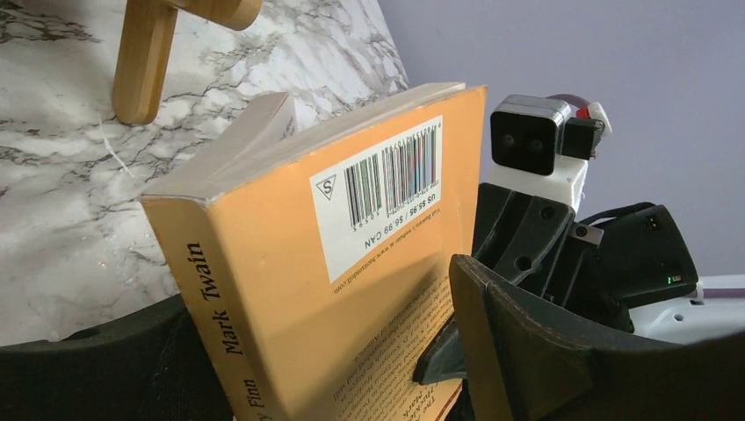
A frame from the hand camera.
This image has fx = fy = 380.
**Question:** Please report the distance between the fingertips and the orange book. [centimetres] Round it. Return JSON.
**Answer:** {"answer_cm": 6}

